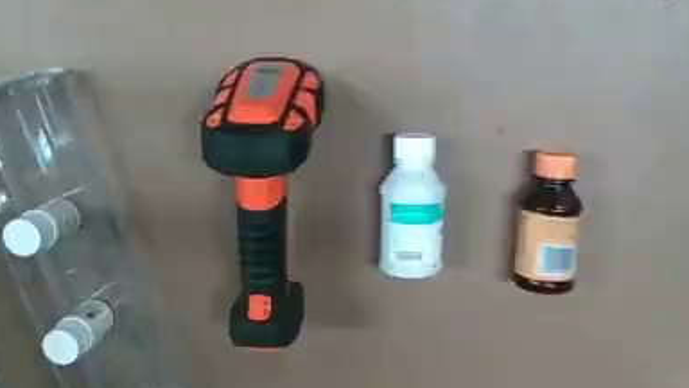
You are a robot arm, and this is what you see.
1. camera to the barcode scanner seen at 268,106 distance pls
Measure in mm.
It's 436 millimeters away.
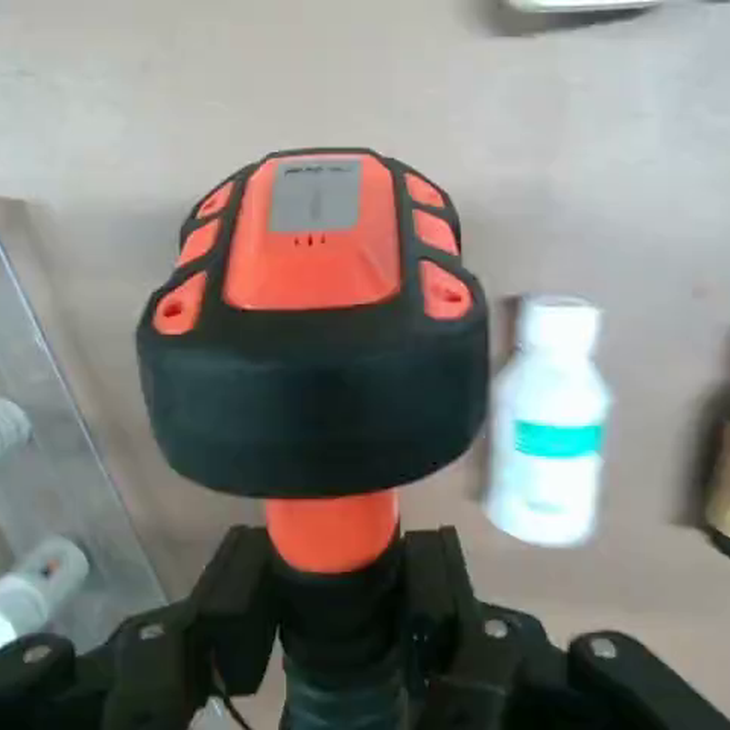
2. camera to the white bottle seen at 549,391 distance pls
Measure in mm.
It's 231 millimeters away.
